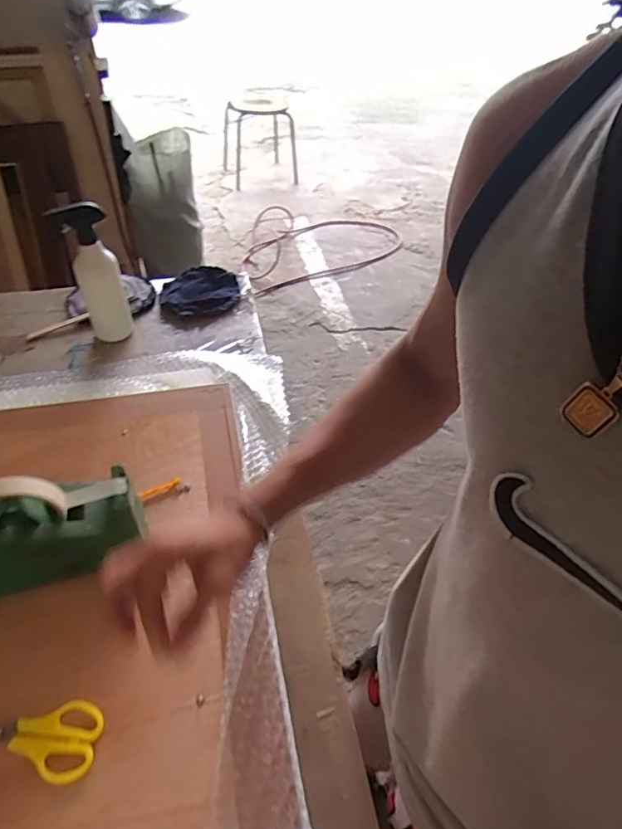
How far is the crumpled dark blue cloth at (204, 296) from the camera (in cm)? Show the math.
Edges: (159, 299), (240, 287)
Physical span ≈ 16.0 cm
Span in the image = √((240 - 159)² + (299 - 287)²) = 82 px
Focal length ≈ 490 px
Depth = focal length × physical span / span in the image = 490 × 16.0 / 82 = 95.6 cm
